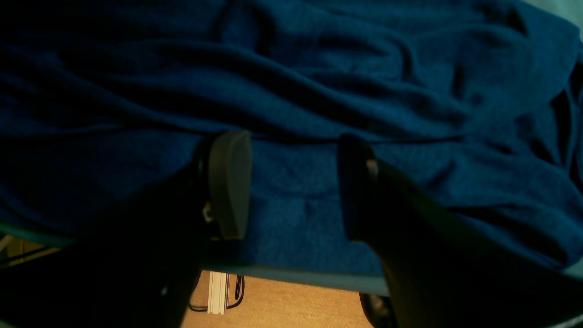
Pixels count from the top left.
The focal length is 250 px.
Q1. Is the surface at (568, 67) less than 7 centimetres away from where the picture was taken? (Y/N)
A1. N

Q2. Estimate how far from the lens the surface at (255, 197) is. Answer in a sentence.
A2. The depth is 18.3 centimetres.

Q3. How far is the surface at (350, 26) to the surface at (432, 180)? Tell me briefly.
A3. Around 12.2 centimetres, point to point.

Q4. Where along the depth axis is the surface at (316, 281), counting from the camera? Answer in a sentence.
A4. That's 19.0 centimetres.

